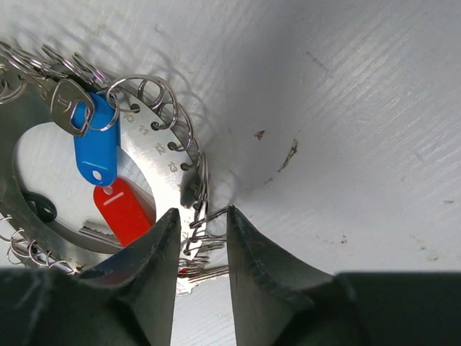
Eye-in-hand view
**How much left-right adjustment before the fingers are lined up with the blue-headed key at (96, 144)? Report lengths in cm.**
left 5.0 centimeters

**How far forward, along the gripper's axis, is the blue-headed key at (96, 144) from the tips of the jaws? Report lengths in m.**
approximately 0.022 meters

